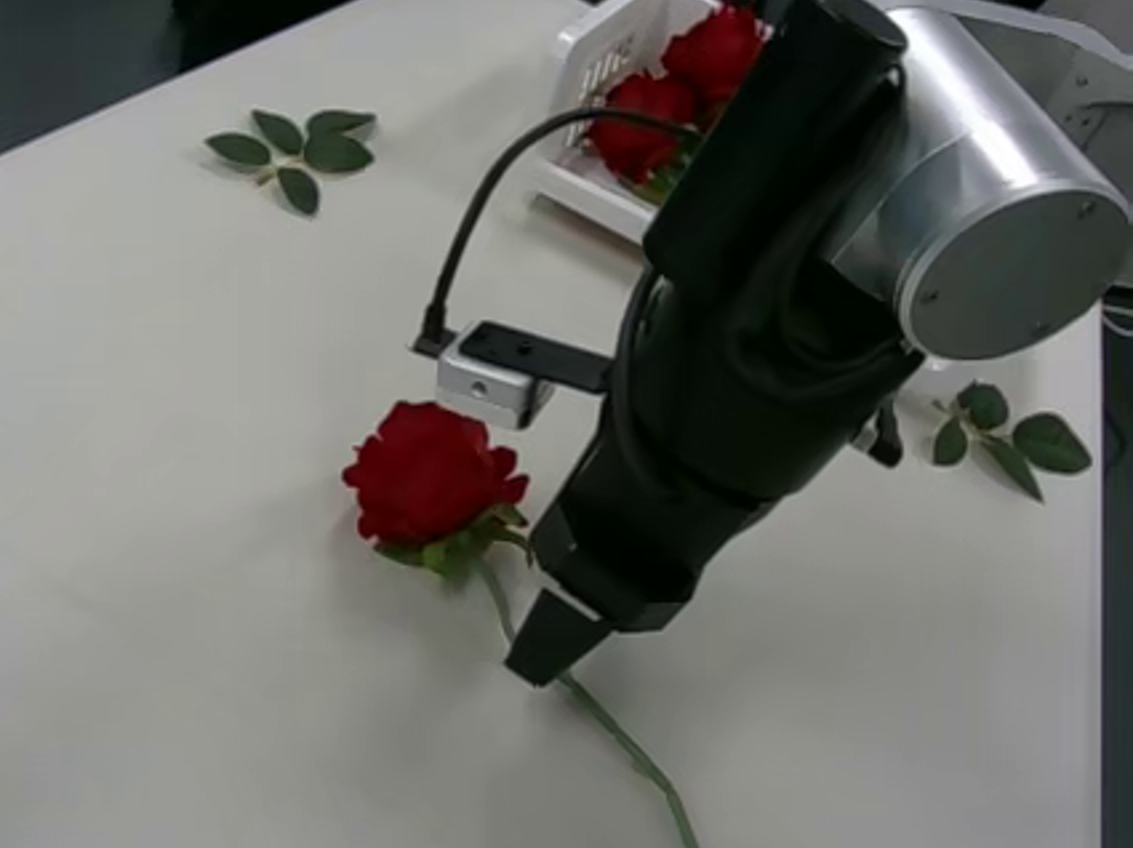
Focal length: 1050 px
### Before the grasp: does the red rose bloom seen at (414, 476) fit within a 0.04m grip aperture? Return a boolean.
False

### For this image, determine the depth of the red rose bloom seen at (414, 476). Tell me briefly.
Estimated at 0.487m.

